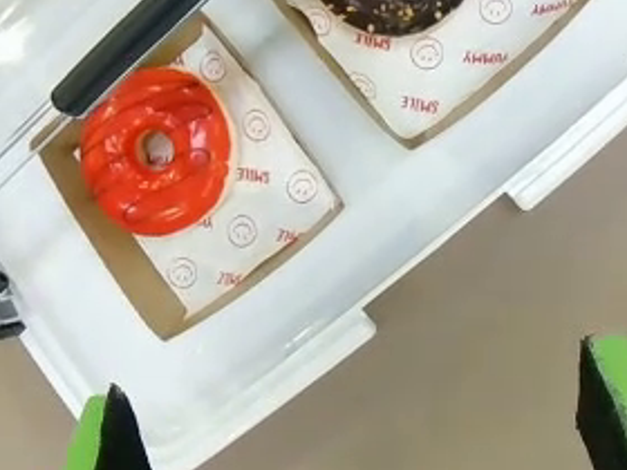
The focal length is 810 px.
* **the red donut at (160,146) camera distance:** 44.9 centimeters
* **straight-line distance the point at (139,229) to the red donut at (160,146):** 4.8 centimeters
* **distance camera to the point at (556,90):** 41.2 centimeters
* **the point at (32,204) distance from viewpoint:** 48.2 centimeters
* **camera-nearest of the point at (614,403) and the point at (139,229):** the point at (614,403)
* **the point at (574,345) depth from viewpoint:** 43.3 centimeters
